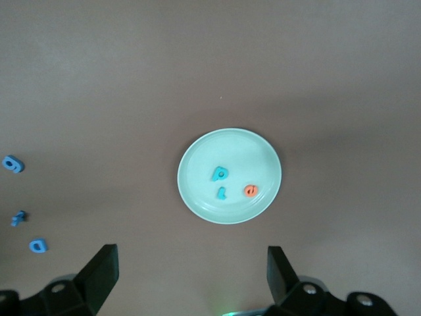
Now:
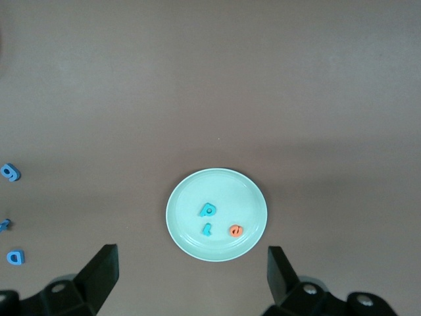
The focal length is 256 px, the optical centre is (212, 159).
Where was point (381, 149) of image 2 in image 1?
[395, 85]
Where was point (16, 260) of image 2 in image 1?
[39, 248]
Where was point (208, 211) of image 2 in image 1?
[220, 175]
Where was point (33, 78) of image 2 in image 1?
[12, 60]
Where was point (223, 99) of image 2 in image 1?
[221, 53]
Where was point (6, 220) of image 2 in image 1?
[21, 212]
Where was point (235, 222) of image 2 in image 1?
[249, 182]
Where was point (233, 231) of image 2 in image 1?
[248, 191]
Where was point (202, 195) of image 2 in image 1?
[212, 160]
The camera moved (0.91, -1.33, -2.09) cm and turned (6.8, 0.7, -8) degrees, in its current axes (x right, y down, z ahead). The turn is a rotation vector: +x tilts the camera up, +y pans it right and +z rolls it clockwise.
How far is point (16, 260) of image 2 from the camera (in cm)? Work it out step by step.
In image 1: (39, 248)
Lens distortion: small
With the camera's turn undone = (39, 248) rotated by (-6.8, -0.7, 8) degrees = (13, 257)
Parallax in x = 13 - 16 = -3 px, too small to triangulate
Estimated depth ≈ 53.9 cm
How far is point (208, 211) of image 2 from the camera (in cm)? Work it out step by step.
In image 1: (220, 175)
Lens distortion: small
With the camera's turn undone = (220, 175) rotated by (-6.8, -0.7, 8) degrees = (212, 207)
Parallax in x = 212 - 208 = 4 px, too small to triangulate
Estimated depth ≈ 51.4 cm
